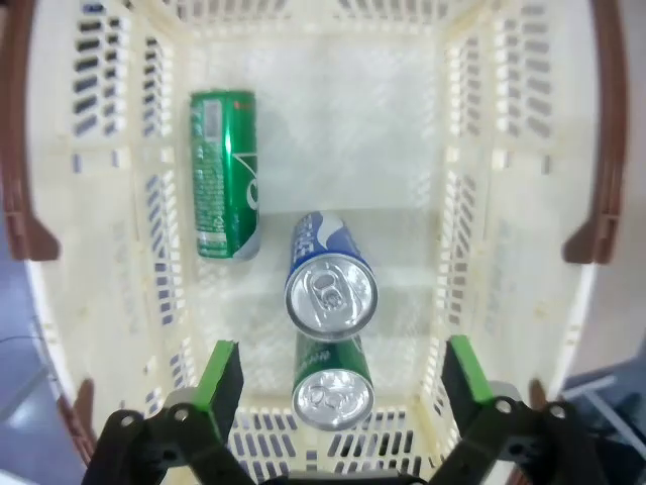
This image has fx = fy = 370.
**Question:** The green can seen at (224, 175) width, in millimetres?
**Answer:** Probably around 48 mm.

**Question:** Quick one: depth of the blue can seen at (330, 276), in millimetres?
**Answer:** Approximately 191 mm.

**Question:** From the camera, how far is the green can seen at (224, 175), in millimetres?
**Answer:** That's 253 mm.

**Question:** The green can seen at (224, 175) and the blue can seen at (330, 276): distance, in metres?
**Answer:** Looks like 0.117 m.

